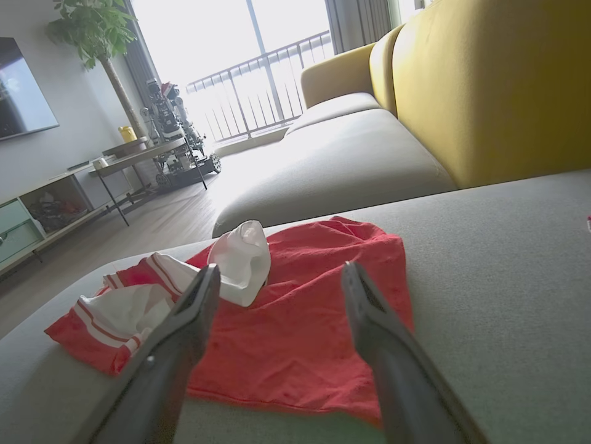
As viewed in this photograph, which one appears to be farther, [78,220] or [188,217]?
[78,220]

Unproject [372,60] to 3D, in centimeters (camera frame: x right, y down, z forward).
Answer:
(55.1, -115.0, 229.5)

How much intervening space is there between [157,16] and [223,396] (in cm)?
467.7

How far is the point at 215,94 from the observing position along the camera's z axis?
4.046 metres

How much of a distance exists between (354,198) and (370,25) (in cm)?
338.5

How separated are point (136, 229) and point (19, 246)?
739 mm

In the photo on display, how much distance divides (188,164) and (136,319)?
10.189ft

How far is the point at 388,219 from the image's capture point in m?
0.411

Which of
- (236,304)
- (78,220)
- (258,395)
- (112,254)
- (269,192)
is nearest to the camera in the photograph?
(258,395)

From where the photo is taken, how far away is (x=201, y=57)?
3891mm

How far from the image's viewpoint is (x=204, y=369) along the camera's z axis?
0.783 ft

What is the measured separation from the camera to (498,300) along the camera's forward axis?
23.9cm

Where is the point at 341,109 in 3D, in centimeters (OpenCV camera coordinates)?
(27.0, -66.2, 187.4)

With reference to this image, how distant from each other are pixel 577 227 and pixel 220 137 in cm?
435.4

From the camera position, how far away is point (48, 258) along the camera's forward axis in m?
2.176

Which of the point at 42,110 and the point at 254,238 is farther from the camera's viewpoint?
the point at 42,110

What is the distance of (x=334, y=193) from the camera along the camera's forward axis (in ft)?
2.229

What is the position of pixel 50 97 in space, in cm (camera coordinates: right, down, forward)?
(-224.3, -114.9, 268.2)

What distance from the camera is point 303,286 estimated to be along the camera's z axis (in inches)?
10.49

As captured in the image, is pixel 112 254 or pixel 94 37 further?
pixel 94 37

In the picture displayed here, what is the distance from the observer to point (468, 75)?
548 millimetres

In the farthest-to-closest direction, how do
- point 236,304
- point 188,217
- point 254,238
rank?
point 188,217 > point 254,238 > point 236,304

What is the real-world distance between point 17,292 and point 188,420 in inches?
88.37
